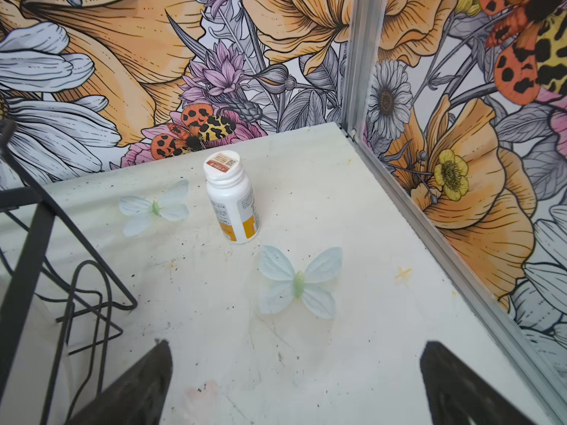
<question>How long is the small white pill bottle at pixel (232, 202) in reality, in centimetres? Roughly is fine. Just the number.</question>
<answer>11</answer>
